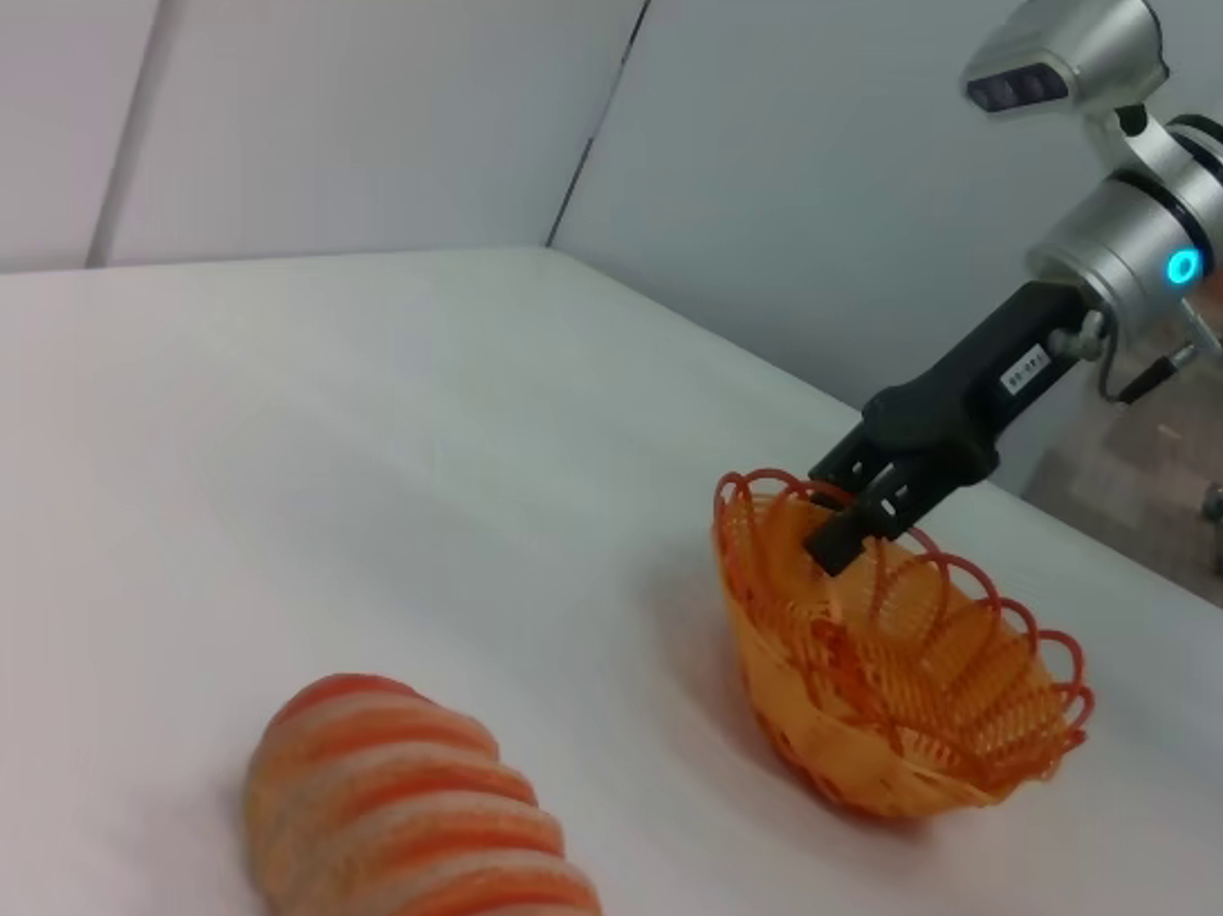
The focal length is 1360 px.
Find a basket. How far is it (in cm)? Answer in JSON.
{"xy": [889, 649], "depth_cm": 50.4}
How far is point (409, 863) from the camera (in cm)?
27.0
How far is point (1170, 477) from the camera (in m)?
4.230
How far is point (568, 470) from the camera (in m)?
0.579
